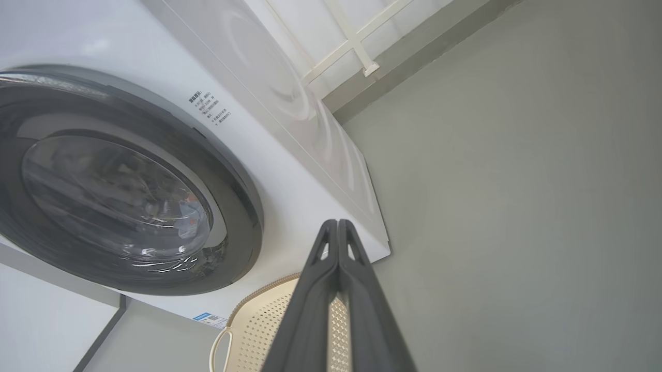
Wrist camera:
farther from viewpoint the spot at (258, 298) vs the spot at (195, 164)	the spot at (258, 298)
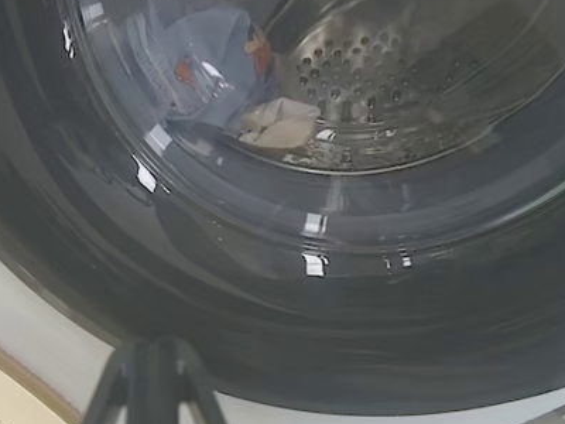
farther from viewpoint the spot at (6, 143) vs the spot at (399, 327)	the spot at (399, 327)
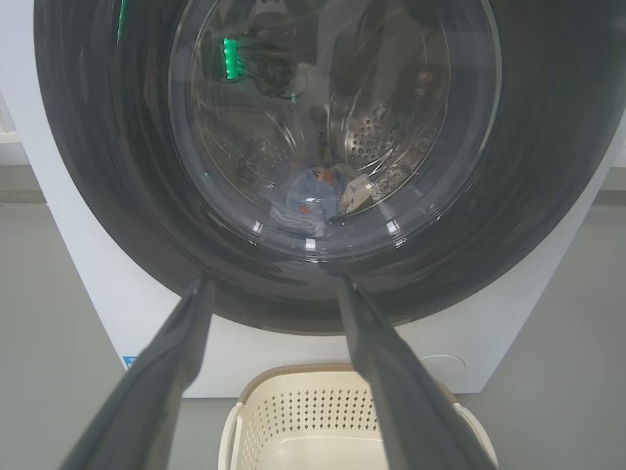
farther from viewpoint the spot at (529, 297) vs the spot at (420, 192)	the spot at (529, 297)
